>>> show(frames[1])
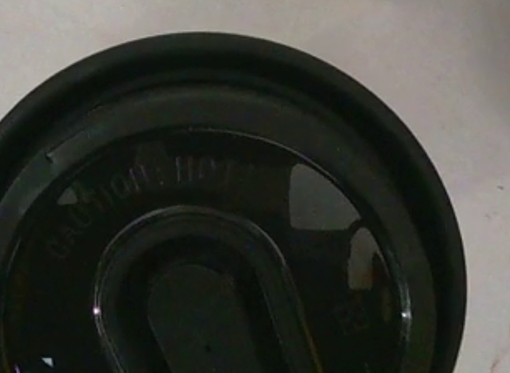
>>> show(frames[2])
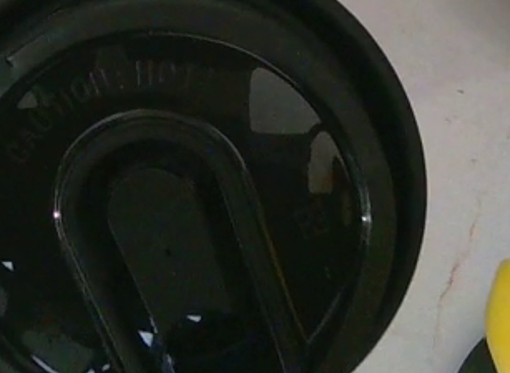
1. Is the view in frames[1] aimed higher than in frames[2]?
yes
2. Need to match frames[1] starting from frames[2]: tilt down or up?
up
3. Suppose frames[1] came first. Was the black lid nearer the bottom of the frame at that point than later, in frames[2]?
yes
